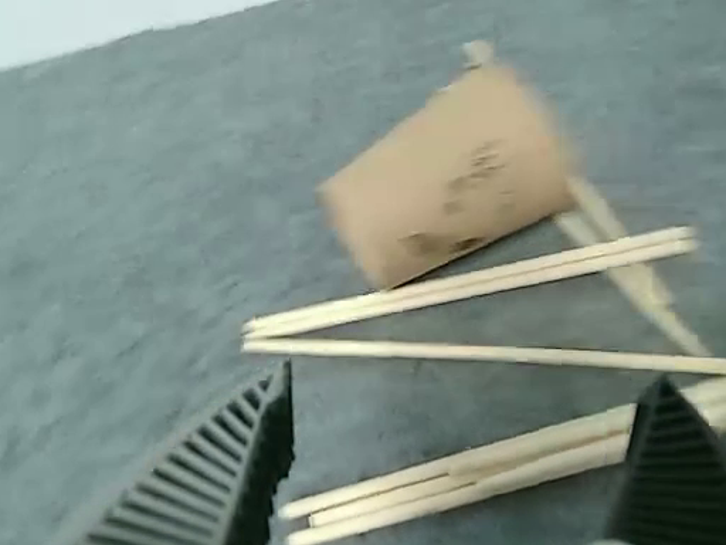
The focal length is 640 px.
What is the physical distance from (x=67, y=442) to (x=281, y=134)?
0.173 m

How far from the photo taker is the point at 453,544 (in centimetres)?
22.8

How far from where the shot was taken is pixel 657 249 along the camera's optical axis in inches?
10.95

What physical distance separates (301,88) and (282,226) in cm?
9.1

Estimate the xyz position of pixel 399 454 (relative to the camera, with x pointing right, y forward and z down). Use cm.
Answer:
(1.3, 24.2, 6.8)

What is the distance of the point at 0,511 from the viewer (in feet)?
0.799

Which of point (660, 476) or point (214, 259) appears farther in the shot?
point (214, 259)

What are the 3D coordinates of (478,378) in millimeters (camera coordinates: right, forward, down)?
(45, 255, 41)

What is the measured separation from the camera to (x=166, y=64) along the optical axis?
0.363 m

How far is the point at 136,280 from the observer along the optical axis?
286 millimetres

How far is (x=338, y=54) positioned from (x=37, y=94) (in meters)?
0.173

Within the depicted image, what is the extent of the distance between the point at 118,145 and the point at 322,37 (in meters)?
0.129

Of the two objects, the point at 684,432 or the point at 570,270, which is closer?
the point at 684,432

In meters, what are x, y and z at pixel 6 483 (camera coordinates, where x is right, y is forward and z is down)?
(-0.139, 0.249, 0.082)

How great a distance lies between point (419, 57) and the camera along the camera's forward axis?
13.77 inches

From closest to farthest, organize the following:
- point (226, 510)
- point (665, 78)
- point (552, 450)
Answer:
point (226, 510) < point (552, 450) < point (665, 78)

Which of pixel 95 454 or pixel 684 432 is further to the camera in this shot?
pixel 95 454

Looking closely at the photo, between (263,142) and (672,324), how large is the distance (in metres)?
0.204

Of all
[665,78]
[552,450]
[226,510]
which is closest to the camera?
[226,510]

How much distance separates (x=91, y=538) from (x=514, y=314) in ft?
0.686

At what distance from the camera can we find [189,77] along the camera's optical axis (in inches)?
13.98

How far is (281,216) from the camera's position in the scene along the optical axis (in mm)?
299

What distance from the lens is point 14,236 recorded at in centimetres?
30.6
